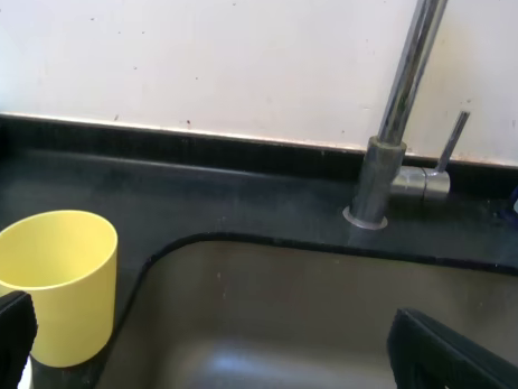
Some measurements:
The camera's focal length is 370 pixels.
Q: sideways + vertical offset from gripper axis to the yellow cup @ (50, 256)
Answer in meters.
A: Left 0.120 m / down 0.091 m.
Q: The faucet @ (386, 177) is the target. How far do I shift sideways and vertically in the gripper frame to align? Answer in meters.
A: Right 0.177 m / down 0.092 m.
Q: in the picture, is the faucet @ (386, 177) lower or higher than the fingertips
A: Higher.
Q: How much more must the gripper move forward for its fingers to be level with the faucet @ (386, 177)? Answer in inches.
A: 10.9 in.
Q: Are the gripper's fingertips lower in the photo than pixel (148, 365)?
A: No.
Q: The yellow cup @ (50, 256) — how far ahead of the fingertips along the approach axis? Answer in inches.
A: 5.5 in.
